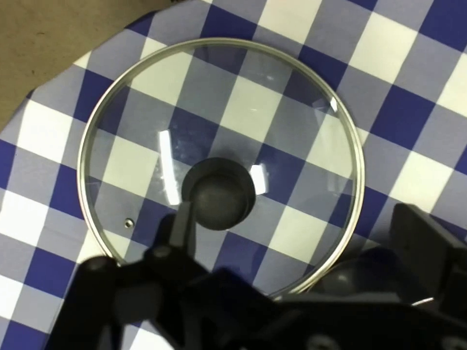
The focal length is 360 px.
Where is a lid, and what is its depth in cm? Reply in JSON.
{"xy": [218, 101], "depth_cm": 30.7}
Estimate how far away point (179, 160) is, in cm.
32.0
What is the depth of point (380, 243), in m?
0.33
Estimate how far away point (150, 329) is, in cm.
36.3
